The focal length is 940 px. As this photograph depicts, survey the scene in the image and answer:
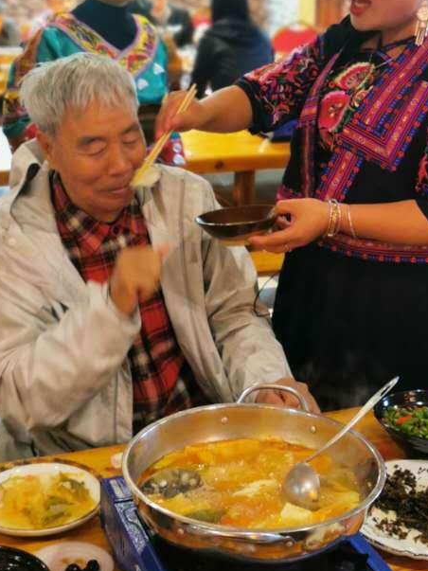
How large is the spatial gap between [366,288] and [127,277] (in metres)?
0.70

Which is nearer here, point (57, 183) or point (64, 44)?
point (57, 183)

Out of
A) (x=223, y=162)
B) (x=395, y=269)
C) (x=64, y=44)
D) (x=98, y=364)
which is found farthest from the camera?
(x=223, y=162)

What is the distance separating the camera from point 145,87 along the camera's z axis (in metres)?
3.18

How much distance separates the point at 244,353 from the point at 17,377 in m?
0.55

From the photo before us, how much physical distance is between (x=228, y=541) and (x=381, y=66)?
1.35 m

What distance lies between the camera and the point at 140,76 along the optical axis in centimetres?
319

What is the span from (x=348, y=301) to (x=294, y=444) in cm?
75

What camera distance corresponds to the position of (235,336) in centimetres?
226

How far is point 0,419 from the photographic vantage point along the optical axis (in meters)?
2.12

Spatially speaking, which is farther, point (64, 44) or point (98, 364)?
point (64, 44)

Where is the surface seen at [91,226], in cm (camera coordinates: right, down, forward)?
(-28, -14, 217)

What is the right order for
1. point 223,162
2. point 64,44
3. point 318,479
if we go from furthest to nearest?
point 223,162 > point 64,44 > point 318,479

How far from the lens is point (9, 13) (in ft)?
33.9

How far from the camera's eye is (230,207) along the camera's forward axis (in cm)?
204

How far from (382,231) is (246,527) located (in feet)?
3.18

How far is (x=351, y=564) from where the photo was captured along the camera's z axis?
1.38m

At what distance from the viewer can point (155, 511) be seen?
129 cm

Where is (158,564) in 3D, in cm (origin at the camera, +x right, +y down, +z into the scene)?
(-8, 40, 137)

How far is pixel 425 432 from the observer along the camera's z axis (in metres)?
1.94

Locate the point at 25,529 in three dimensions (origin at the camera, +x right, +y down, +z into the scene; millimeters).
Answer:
(-325, 419, 1628)

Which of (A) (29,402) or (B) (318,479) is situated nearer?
(B) (318,479)

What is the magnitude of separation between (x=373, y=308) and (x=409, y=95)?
516 millimetres
